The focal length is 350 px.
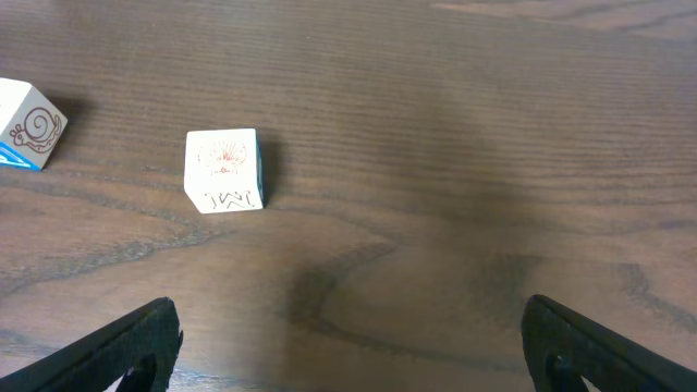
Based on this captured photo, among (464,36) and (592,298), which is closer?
(592,298)

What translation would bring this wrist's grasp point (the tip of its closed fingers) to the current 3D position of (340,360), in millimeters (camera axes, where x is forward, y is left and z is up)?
(57, 2, -37)

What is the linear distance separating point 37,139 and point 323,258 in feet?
0.478

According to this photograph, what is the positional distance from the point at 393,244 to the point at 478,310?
5.0cm

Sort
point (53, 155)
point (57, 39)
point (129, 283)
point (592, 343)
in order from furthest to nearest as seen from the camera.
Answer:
1. point (57, 39)
2. point (53, 155)
3. point (129, 283)
4. point (592, 343)

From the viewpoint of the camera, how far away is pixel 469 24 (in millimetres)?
247

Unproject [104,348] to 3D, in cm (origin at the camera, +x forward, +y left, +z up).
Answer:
(7.0, 4.9, -3.1)

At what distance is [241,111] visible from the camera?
19.8 cm

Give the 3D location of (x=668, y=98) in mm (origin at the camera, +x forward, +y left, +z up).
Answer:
(238, -219, 65)

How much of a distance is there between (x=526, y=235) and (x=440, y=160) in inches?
2.36

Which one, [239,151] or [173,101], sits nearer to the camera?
[239,151]

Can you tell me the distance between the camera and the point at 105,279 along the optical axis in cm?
15.5

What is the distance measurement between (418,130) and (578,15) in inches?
6.88

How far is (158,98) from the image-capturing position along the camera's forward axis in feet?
0.641

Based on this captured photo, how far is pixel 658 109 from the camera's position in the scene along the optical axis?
233mm

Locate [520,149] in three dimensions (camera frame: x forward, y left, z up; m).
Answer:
(0.207, -0.103, 0.026)

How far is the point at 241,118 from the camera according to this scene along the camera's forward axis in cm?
19.6

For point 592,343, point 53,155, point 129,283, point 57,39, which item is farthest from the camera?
point 57,39

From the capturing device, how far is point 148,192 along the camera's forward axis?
173 millimetres

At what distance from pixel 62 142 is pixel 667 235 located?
1.074 ft

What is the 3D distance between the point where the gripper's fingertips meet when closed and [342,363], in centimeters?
6.9

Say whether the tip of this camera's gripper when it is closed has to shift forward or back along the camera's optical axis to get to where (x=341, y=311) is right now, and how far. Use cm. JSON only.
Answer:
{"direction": "forward", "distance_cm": 6.6}

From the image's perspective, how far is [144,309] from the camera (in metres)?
0.085

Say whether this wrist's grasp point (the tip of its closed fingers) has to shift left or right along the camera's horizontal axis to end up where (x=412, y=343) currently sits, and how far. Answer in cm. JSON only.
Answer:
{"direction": "right", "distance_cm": 3.0}

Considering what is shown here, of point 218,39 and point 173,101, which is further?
point 218,39

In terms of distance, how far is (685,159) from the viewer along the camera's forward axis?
218mm

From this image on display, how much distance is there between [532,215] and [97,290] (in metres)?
0.215
